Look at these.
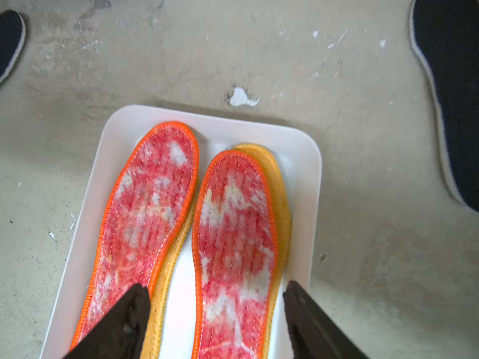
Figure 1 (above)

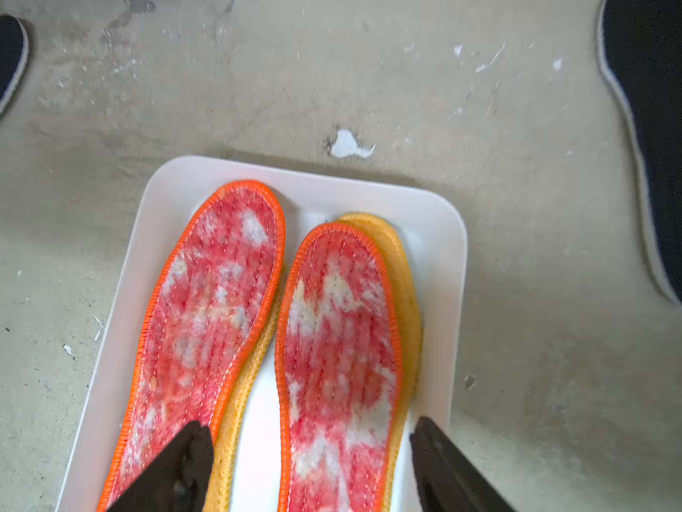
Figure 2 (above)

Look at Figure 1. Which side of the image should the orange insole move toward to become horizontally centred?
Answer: Right.
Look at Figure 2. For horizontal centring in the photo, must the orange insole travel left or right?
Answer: Right.
